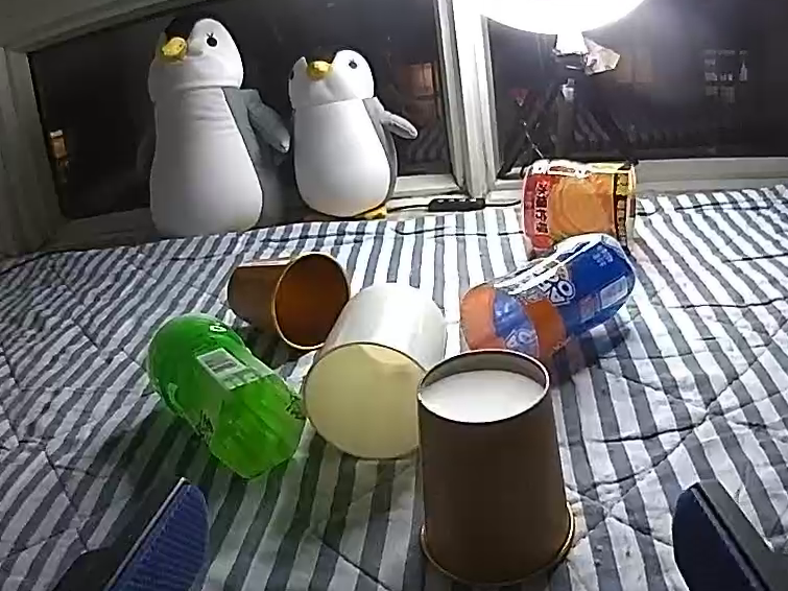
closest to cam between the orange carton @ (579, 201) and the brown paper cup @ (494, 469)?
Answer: The brown paper cup.
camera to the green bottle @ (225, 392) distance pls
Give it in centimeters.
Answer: 33.1 cm.
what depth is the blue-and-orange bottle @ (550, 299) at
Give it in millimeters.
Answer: 406 mm.
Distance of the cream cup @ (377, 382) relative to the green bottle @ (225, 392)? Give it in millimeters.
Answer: 82 mm.
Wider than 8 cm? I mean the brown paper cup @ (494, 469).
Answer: No.
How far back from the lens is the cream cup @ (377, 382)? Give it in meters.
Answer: 0.341 m.
